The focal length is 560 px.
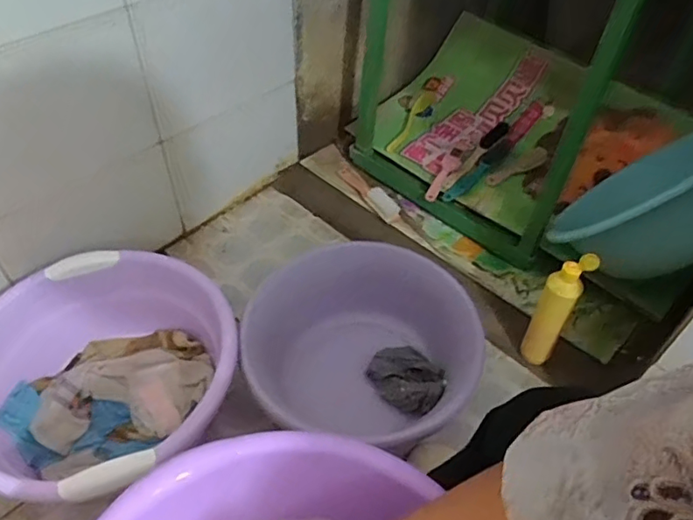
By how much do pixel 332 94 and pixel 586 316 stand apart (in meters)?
0.690

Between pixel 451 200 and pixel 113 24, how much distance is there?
0.685 m

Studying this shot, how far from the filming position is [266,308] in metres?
1.011

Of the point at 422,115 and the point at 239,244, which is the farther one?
the point at 422,115

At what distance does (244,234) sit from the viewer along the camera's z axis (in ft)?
3.851

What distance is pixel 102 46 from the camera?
0.866 m

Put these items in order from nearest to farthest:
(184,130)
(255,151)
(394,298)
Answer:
1. (394,298)
2. (184,130)
3. (255,151)

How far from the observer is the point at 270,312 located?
1014 millimetres

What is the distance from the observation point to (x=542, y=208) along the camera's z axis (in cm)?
110.8

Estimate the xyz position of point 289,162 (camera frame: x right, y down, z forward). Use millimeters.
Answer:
(-130, -221, 1272)

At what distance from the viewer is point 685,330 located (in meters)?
0.640

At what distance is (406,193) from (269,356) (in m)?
0.444

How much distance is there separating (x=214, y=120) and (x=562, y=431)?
0.974 meters

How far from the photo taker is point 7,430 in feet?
2.671

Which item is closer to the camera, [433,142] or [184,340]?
[184,340]

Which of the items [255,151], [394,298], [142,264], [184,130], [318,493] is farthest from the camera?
[255,151]

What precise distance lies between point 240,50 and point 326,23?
19.0 cm

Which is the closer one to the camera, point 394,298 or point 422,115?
point 394,298

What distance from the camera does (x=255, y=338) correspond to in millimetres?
1033

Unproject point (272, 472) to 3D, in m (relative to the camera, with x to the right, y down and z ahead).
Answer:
(-0.066, 0.188, 0.498)

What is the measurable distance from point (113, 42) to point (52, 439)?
60.6 centimetres

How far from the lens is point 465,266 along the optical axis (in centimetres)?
108.9

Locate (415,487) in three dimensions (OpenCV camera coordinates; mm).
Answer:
(58, 191, 472)
